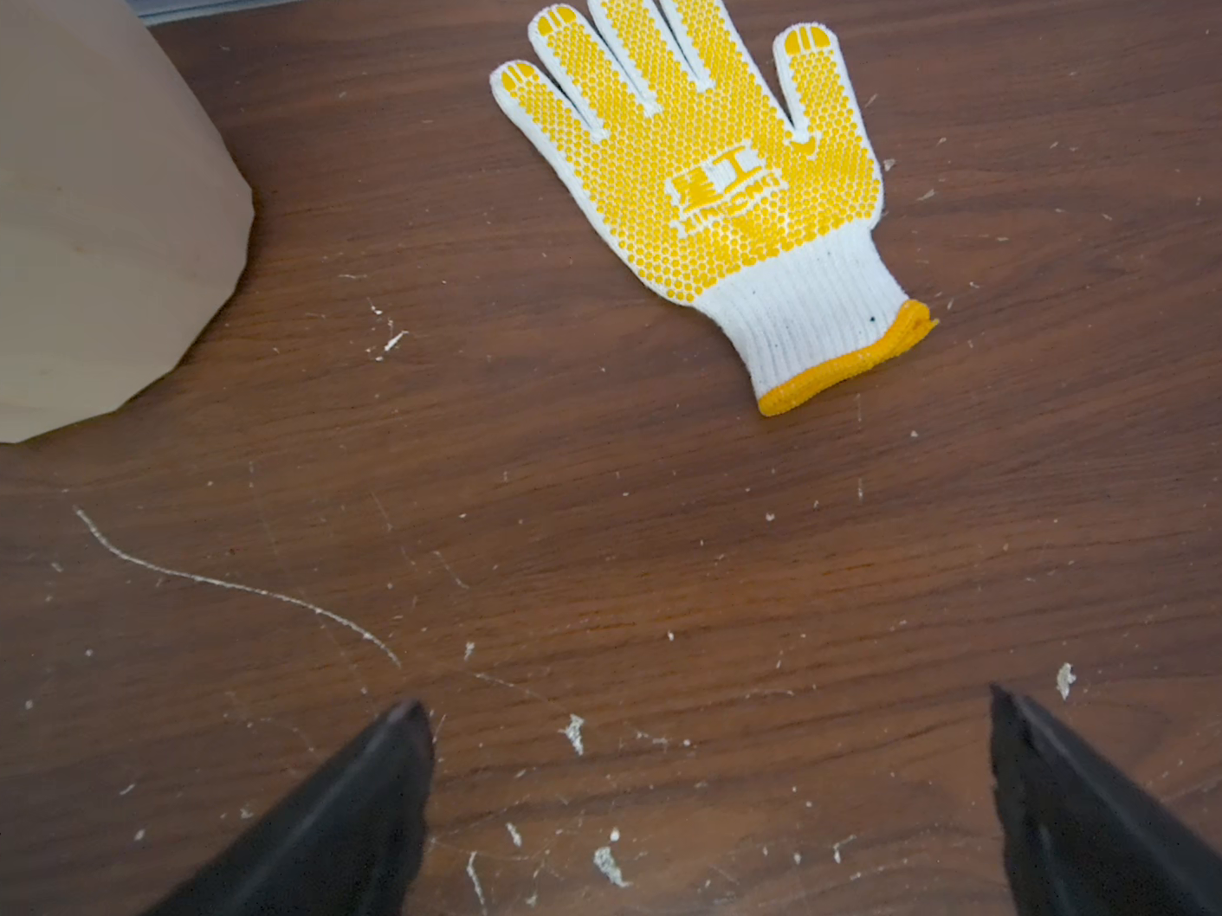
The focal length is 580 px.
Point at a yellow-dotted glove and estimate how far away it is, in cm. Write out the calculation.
Position in the image: (732, 196)
Endpoints: (623, 258), (850, 83)
Size in the image = √((850 − 623)² + (258 − 83)²) = 287 px
Actual size ≈ 13.2 cm
Depth = focal length × actual size ÷ size in the image = 580 × 13.2 ÷ 287 = 26.7 cm
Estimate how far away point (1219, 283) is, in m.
0.24
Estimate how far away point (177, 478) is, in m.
0.22
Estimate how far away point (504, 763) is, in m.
0.19
